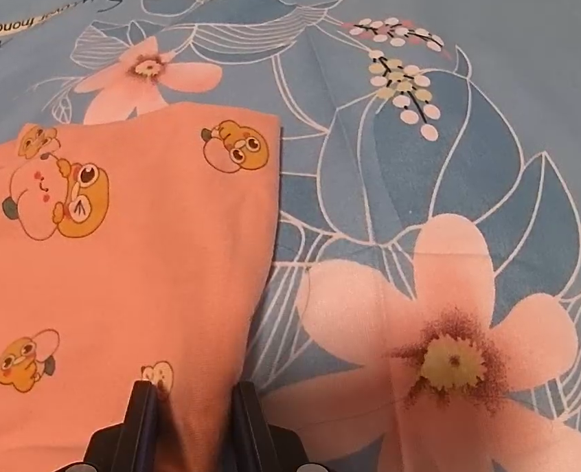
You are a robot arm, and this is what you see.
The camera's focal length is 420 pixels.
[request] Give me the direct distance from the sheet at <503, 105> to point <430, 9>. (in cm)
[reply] 8.6 cm
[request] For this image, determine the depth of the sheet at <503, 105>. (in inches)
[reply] 7.1 in
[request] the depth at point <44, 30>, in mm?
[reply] 283 mm
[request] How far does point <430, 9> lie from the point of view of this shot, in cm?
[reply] 22.3 cm
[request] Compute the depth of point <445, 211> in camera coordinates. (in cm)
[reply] 14.5 cm
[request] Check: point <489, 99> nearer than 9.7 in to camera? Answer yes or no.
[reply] yes
